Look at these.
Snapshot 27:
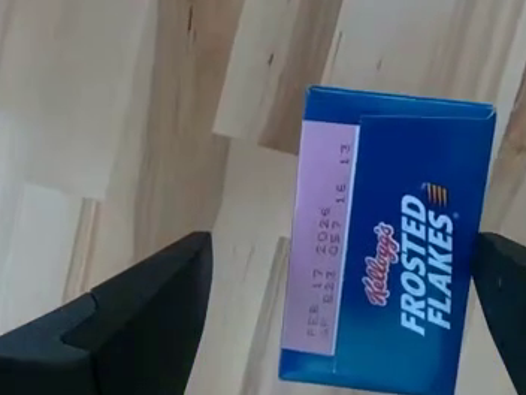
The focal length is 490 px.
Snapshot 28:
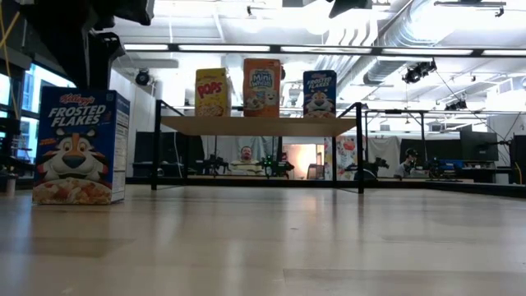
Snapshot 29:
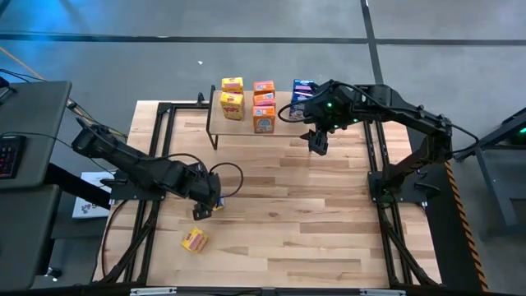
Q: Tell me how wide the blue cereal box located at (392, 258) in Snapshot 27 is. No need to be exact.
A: I'd put it at 39 mm.
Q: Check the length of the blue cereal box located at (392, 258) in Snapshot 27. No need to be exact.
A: around 66 mm
